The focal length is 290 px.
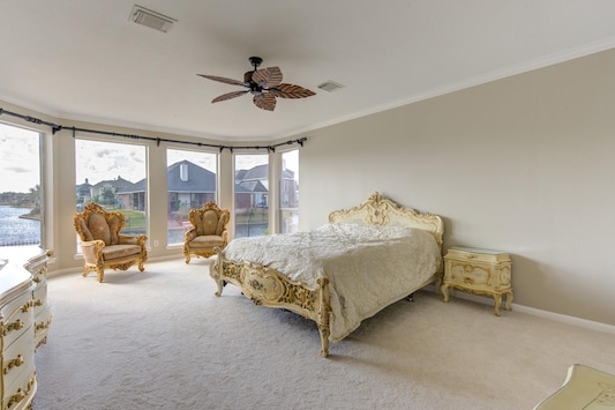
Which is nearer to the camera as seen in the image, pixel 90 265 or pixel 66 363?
pixel 66 363

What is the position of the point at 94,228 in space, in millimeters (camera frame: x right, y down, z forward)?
(-3589, 383, 4658)

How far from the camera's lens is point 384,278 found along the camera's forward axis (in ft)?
9.51

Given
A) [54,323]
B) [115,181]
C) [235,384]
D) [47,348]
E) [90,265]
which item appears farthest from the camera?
[115,181]

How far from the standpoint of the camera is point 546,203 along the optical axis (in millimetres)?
3189

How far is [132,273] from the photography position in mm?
4792

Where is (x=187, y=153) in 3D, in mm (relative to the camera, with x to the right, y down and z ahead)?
(-2647, -1142, 6153)

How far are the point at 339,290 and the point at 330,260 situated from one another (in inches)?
10.4

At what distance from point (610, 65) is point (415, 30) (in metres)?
1.95

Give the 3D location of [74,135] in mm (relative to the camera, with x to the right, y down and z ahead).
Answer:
(-3984, -1183, 4701)

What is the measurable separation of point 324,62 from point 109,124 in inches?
170

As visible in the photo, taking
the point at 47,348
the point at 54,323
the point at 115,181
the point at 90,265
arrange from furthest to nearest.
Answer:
the point at 115,181, the point at 90,265, the point at 54,323, the point at 47,348

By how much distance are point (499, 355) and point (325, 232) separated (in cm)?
228

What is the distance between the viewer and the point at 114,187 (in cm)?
530

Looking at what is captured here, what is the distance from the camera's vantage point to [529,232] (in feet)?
10.9

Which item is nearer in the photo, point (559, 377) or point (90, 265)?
point (559, 377)

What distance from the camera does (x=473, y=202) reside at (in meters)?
3.71

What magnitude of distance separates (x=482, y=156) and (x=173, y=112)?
15.1 ft

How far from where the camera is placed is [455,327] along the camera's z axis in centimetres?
294

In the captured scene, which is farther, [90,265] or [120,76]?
[90,265]

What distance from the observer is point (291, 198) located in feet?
21.4

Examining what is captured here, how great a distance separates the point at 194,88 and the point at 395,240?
3.17 m

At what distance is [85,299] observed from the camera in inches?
139
